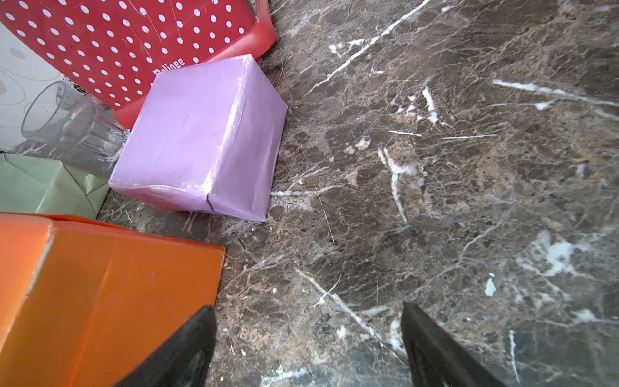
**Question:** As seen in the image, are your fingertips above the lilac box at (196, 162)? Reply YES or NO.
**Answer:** NO

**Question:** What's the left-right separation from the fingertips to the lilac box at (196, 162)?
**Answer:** 0.093m to the left

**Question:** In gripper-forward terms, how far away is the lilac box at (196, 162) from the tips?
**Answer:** 0.106m

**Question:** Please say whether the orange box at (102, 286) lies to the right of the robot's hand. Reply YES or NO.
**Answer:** NO

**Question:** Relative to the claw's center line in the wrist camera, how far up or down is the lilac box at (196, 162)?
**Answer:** 0.029m up

